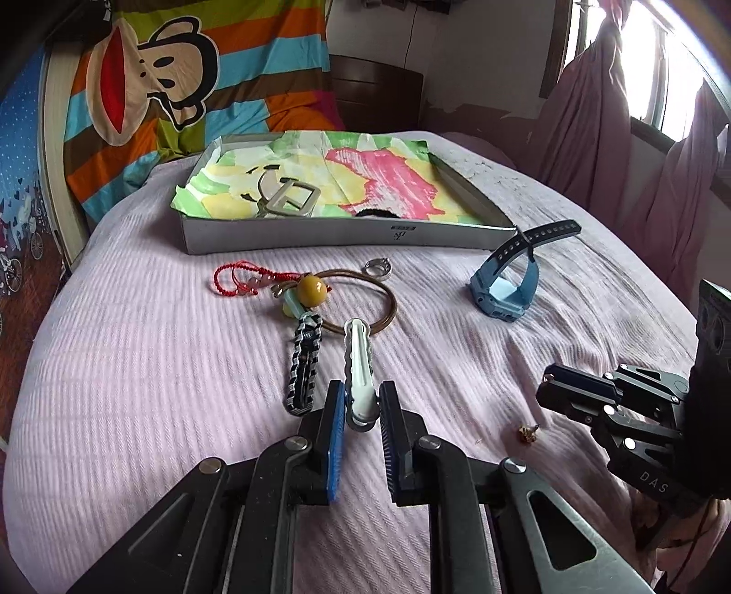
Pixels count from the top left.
Please tell me the depth of the point at (472, 98) as seen from the camera.
a. 185.2 cm
b. 107.5 cm
c. 319.3 cm
b
Out of the point at (516, 425) and the point at (354, 81), which is closer in?
a. the point at (354, 81)
b. the point at (516, 425)
b
The point at (313, 402) — depth?
a. 21.2 cm
b. 12.5 cm
b
camera to the point at (200, 308) distance pls
a. 14.5 cm
b. 23.1 cm
a
Could you check if the point at (355, 416) is closer to the camera than 20 cm?
a. No
b. Yes
b
Work out how far the point at (283, 267) is from the camera's viewpoint.
a. 28.2 cm
b. 19.3 cm
b
